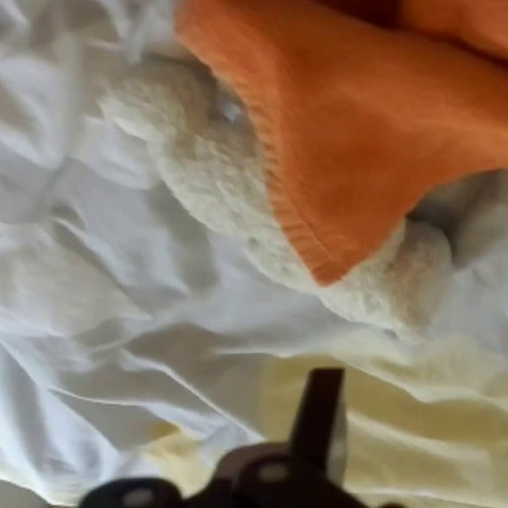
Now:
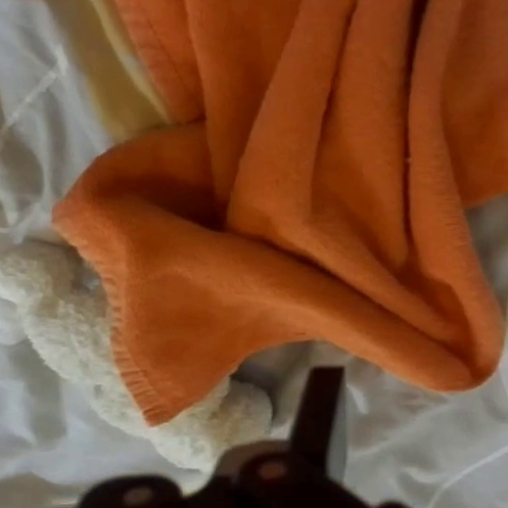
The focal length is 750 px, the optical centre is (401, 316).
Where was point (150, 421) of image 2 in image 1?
[319, 281]
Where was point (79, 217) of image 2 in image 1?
[209, 22]
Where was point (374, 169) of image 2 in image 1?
out of view
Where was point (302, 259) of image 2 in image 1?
[503, 62]
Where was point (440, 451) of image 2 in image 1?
out of view
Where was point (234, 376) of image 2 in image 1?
[410, 216]
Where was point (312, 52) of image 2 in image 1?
out of view
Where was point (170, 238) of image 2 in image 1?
[330, 46]
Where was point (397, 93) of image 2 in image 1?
out of view
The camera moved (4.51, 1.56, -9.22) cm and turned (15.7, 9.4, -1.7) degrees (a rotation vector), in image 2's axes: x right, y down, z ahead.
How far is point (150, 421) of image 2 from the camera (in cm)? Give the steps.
In image 1: (319, 281)
Lens distortion: small
Corrected for the turn = (319, 281) rotated by (-15.7, -9.4, 1.7) degrees = (184, 488)
Parallax in y = 488 − 421 = 67 px
Pixels from centre = 488 − 316 = 172 px
Depth = (focal length × move down − pixels from centre × move ahead) / parallax = (750 × 1.56 − 172 × (-9.22)) / 67 = (1170 − (-1585.84)) / 67 = 2755.84 / 67 = 41.1 cm
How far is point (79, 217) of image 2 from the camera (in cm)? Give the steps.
In image 1: (209, 22)
Lens distortion: small
Corrected for the turn = (209, 22) rotated by (-15.7, -9.4, 1.7) degrees = (95, 225)
Parallax in x = 95 − 79 = 16 px
Pixels from centre = 95 − 401 = -306 px
Depth = (focal length × move right − pixels from centre × move ahead) / parallax = (750 × 4.51 − (-306) × (-9.22)) / 16 = (3382.5 − 2821.32) / 16 = 561.18 / 16 = 35.1 cm
